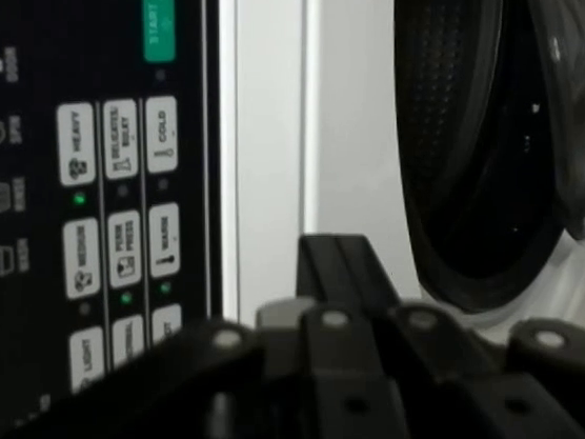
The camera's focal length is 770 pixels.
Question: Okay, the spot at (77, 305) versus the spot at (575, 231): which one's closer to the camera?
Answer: The spot at (77, 305), I think.

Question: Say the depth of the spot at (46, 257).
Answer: That's 21 cm.

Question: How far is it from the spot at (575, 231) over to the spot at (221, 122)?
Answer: Looks like 33 cm.

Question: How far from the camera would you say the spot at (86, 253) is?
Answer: Estimated at 22 cm.

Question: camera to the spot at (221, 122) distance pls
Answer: Roughly 25 cm.

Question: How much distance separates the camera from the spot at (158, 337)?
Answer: Around 25 cm.

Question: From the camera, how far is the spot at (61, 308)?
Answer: The spot at (61, 308) sits about 22 cm away.

